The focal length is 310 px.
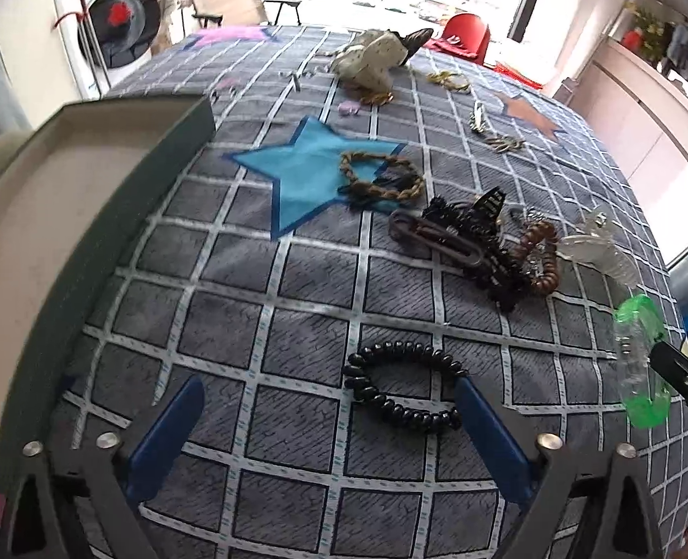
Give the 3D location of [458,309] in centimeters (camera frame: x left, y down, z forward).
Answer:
(-6.3, 1.6, 16.1)

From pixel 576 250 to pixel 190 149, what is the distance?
293 mm

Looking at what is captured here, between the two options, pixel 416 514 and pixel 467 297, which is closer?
pixel 416 514

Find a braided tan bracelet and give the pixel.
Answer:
(381, 175)

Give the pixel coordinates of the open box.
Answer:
(25, 245)

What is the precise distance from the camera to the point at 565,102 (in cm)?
134.7

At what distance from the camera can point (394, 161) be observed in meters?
0.214

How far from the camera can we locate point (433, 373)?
14.2 cm

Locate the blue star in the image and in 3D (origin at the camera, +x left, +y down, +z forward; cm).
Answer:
[306, 170], at (2.5, -7.4, 20.1)

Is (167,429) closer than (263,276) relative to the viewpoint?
Yes

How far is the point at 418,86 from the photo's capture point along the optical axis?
305 millimetres

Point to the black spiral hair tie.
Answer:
[404,386]

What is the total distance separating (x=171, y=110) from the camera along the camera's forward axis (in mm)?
186

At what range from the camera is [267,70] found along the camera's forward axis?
0.941ft

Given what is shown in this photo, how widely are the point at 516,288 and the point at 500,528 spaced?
5.35 inches

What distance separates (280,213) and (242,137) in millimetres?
89

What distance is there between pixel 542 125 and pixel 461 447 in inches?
16.49

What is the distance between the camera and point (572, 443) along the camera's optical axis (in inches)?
5.01

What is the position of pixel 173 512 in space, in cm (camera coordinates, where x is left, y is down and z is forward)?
(7.4, 10.2, 9.2)

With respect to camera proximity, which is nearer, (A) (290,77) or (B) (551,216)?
(B) (551,216)

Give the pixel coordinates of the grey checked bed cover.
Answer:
[306, 290]

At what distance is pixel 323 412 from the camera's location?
0.415 ft
